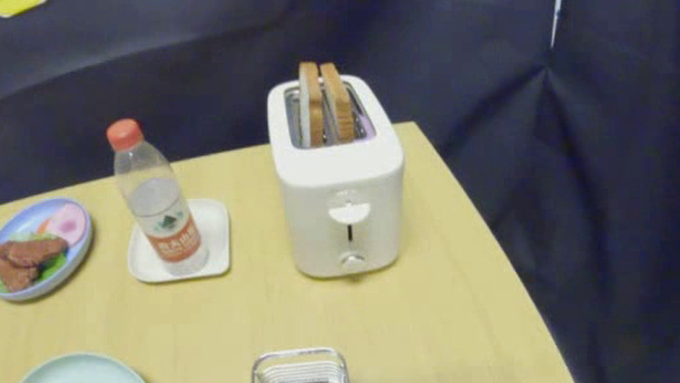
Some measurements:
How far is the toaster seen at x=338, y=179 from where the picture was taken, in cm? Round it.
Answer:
37
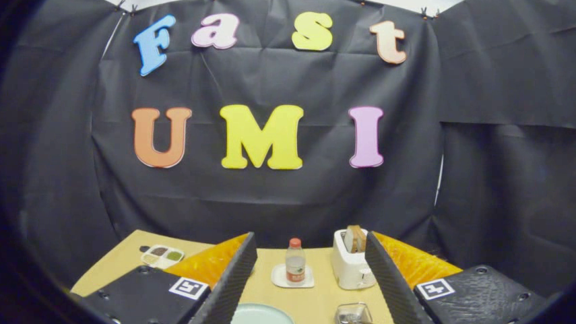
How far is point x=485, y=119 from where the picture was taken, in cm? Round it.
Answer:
58
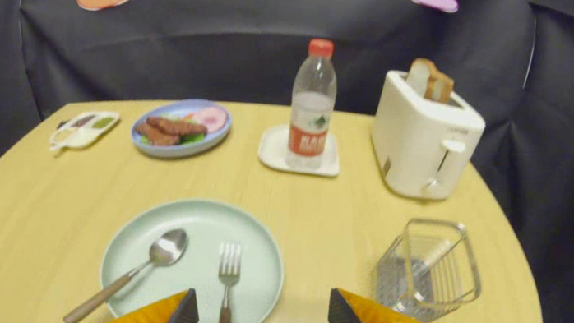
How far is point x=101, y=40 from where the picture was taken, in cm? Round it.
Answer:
60
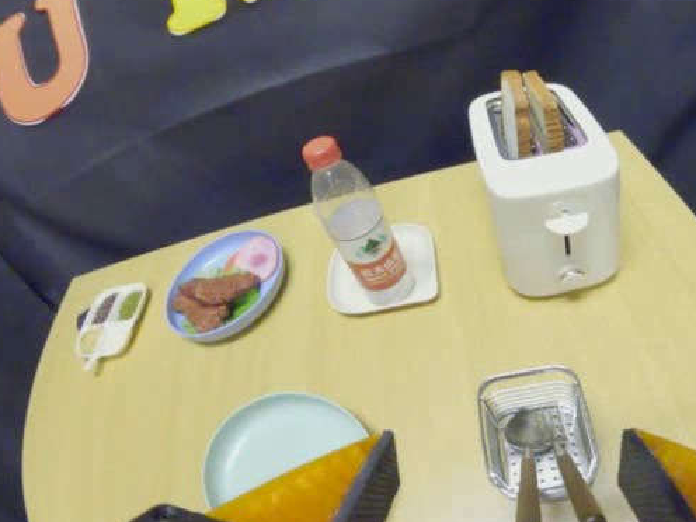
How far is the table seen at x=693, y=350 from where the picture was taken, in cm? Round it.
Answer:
32
